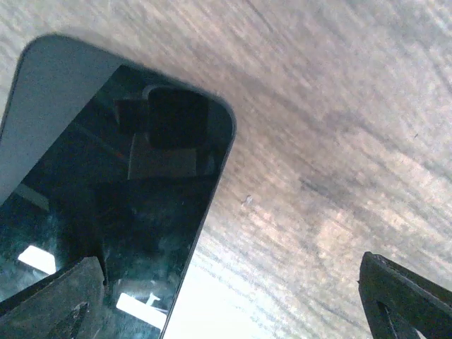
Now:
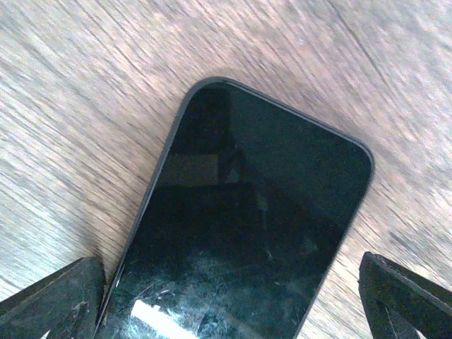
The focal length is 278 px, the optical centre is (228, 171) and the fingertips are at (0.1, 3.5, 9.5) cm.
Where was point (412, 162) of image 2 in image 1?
[313, 109]
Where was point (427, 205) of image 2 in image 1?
[333, 150]
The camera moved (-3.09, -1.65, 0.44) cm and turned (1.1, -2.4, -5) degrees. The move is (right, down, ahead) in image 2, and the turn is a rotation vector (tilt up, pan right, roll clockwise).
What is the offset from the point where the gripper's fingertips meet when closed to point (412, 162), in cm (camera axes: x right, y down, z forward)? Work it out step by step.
Same point in image 1: (313, 109)
Lens distortion: small
Corrected for the turn = (313, 109) rotated by (-1.1, 2.4, 5) degrees = (330, 122)
Parallax in x = 330 - 412 = -82 px
Pixels from centre = 330 - 228 = 102 px
Depth = (focal length · move right - pixels from centre · move ahead) / parallax = (278 · (-3.09) - 102 · 0.44) / (-82) = (-859.02 - 44.88) / (-82) = -903.9 / (-82) = 11.0 cm
Right of the camera = (x - centre x) · depth / focal length = (412 - 228) · 11.0 / 278 = 7.3 cm
Down from the camera = (y - centre y) · depth / focal length = (162 - 171) · 11.0 / 278 = -0.4 cm
From the fingertips = (right, down, depth) - fingertips = (7.3, -0.4, 11.0) - (0.1, 3.5, 9.5) = (7.2, -3.9, 1.5) cm
Between the fingers? no
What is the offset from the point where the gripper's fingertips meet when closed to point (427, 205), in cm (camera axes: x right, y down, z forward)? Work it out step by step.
Same point in image 1: (333, 150)
Lens distortion: small
Corrected for the turn = (333, 150) rotated by (-1.1, 2.4, 5) degrees = (348, 165)
Parallax in x = 348 - 427 = -79 px
Pixels from centre = 348 - 228 = 120 px
Depth = (focal length · move right - pixels from centre · move ahead) / parallax = (278 · (-3.09) - 120 · 0.44) / (-79) = (-859.02 - 52.8) / (-79) = -911.82 / (-79) = 11.5 cm
Right of the camera ≈ 8.4 cm
Down from the camera ≈ 1.4 cm
From the fingertips = (right, down, depth) - fingertips = (8.4, 1.4, 11.5) - (0.1, 3.5, 9.5) = (8.3, -2.1, 2.0) cm
Between the fingers? no
